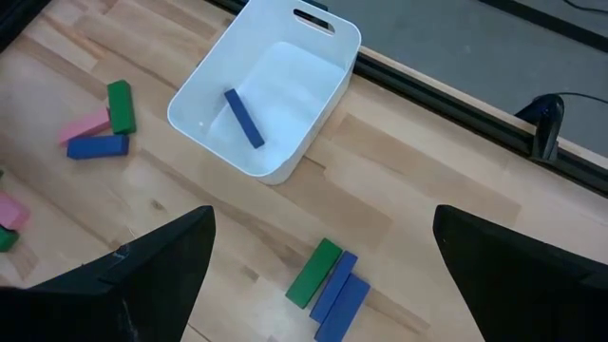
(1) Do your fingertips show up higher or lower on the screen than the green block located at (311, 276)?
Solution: Higher.
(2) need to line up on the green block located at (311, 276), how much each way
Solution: Left by 0.1 cm / down by 16.6 cm.
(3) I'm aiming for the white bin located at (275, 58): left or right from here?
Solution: Left.
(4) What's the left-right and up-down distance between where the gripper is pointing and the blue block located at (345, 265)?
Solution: Right by 3.3 cm / down by 14.8 cm.
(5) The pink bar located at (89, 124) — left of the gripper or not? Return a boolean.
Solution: True
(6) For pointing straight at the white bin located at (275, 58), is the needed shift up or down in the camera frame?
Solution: Up.
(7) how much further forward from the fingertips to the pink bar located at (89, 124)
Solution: 29.9 cm.
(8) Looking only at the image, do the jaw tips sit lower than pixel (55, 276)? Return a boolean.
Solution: False.
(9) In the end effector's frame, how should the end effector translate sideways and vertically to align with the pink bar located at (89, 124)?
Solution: Left by 28.9 cm / down by 3.1 cm.
